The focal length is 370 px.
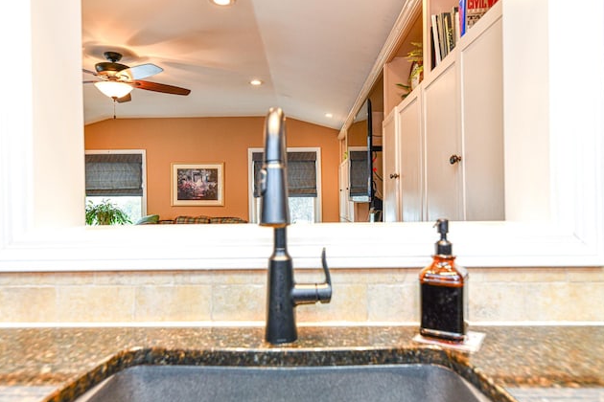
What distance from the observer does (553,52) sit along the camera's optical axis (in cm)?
67

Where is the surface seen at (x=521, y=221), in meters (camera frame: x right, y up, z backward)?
(0.44, -0.04, -0.74)

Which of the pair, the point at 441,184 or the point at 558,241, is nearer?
the point at 558,241

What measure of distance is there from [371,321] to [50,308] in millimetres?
604

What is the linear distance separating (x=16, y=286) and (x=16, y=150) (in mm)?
254

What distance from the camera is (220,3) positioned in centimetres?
275

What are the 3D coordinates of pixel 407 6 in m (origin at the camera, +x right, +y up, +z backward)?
(0.62, 1.14, -2.18)

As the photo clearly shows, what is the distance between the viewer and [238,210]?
6501 millimetres

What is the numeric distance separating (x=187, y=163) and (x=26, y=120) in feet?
19.7

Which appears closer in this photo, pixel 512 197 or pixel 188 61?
pixel 512 197

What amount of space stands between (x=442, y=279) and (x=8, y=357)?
0.68 metres

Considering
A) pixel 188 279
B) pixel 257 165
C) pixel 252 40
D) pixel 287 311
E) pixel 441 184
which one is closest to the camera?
pixel 287 311

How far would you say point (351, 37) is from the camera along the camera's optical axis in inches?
115

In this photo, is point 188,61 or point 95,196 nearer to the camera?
point 188,61

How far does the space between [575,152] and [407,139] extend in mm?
1302

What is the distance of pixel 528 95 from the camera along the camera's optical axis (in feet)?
2.39

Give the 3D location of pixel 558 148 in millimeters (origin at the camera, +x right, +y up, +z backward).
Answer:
(458, 93, -667)

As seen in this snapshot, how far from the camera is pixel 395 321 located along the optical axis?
2.27ft

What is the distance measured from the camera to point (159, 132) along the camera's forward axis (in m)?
6.52

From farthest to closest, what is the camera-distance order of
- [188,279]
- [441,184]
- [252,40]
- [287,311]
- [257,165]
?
[257,165] > [252,40] > [441,184] > [188,279] > [287,311]

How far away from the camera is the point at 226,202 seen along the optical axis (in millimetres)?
6493

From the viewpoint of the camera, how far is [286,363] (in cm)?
58

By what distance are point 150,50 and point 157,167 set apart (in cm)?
323
